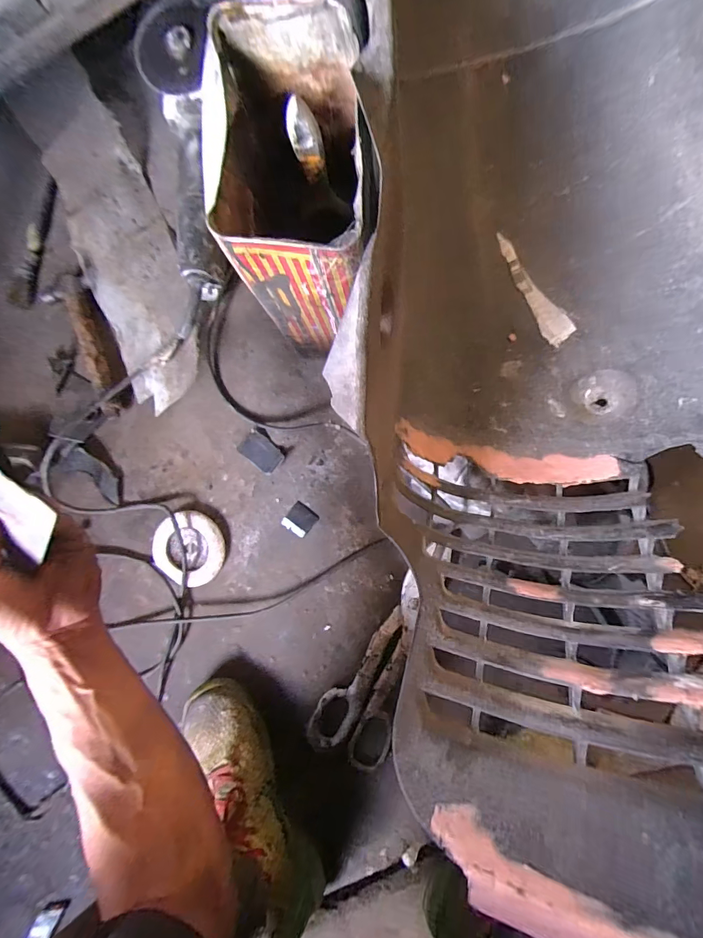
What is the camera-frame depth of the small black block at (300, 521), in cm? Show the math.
Opposite edges: (309, 507), (289, 531)
Physical size across the view: about 3.9 cm
Size in pixels = sqrt((309 - 289)^2 + (531 - 507)^2) = 31 px
Focal length: about 410 px
Distance from the camera = focal length * physical size / size in pixels = 410 * 3.9 / 31 = 51.6 cm
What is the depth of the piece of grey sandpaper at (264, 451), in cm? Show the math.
Opposite edges: (245, 436), (279, 465)
Physical size across the view: about 5.6 cm
Size in pixels = sqrt((279 - 245)^2 + (465 - 436)^2) = 45 px
Distance from the camera = focal length * physical size / size in pixels = 410 * 5.6 / 45 = 51.0 cm
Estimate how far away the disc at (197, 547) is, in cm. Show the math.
Opposite edges: (189, 510), (189, 588)
Physical size across the view: about 9.9 cm
Size in pixels = 588 - 510 = 78 px
Distance from the camera = focal length * physical size / size in pixels = 410 * 9.9 / 78 = 52.0 cm
